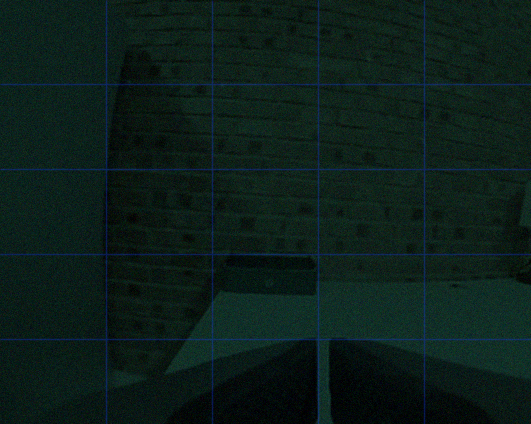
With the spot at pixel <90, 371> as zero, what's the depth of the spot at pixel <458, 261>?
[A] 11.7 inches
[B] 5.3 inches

B

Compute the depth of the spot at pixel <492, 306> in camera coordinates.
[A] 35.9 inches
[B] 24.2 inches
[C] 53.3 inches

B

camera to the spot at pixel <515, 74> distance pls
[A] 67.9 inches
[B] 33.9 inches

B

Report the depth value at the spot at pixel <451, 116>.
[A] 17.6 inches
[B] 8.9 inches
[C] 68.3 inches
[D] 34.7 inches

D

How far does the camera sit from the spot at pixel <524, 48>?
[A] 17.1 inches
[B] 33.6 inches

B

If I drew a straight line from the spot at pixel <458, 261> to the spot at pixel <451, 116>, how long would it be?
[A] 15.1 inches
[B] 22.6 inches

B

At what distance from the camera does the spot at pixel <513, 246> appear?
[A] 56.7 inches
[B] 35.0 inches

B

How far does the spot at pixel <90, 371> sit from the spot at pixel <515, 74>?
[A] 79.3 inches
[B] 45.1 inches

A

